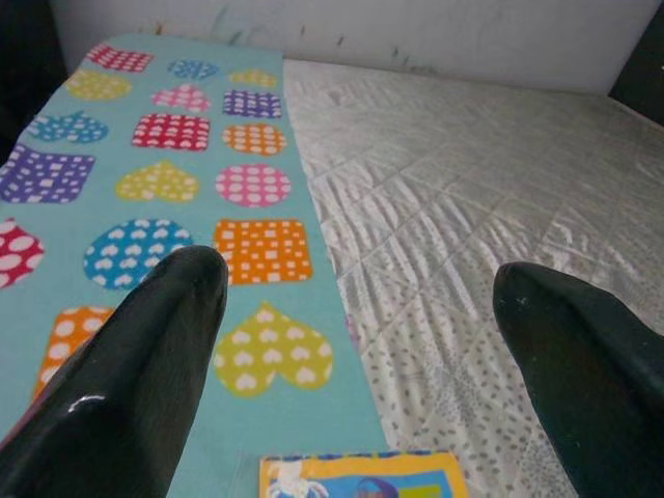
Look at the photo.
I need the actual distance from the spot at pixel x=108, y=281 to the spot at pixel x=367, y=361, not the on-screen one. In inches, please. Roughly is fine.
I'd say 13 in.
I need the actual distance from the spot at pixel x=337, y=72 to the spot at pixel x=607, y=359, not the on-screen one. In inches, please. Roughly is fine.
I'd say 51 in.
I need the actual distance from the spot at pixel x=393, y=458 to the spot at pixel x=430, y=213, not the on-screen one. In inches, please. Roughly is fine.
I'd say 17 in.
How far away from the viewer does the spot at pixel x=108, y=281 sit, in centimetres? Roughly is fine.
Its depth is about 50 cm.
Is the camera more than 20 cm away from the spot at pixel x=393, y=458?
Yes
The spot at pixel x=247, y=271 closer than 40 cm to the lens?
No
